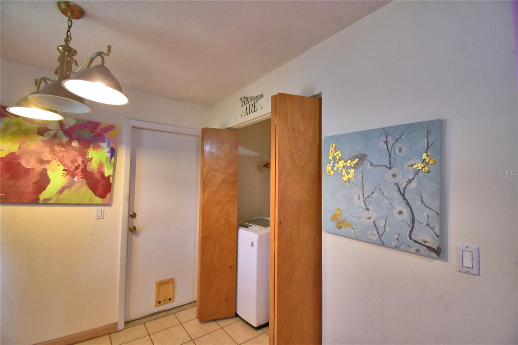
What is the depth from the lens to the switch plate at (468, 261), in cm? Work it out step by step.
Edge pixels: (468, 245), (468, 273)
Real size across the line of sight ≈ 11.6 cm
Size in pixels = 273 - 245 = 28 px
Focal length ≈ 220 px
Distance from the camera = focal length · real size / size in pixels = 220 · 11.6 / 28 = 91.1 cm
